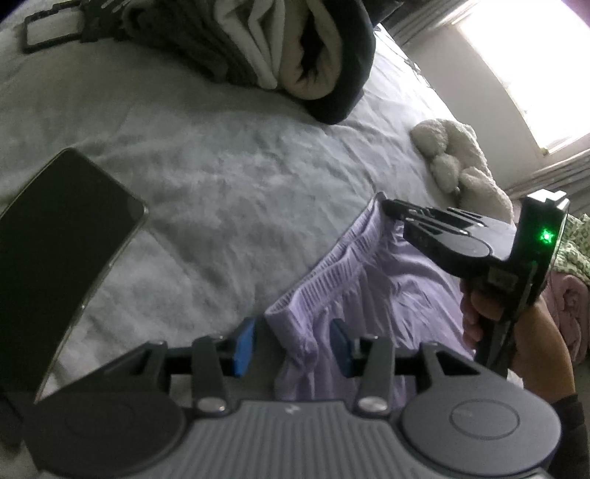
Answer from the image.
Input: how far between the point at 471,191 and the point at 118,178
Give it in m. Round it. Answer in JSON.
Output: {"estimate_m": 0.54}
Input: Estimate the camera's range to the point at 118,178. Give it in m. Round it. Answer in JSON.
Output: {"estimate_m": 0.14}
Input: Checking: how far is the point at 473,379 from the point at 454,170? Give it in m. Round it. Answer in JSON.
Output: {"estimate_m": 0.48}
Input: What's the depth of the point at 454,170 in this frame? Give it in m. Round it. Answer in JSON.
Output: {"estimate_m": 0.43}
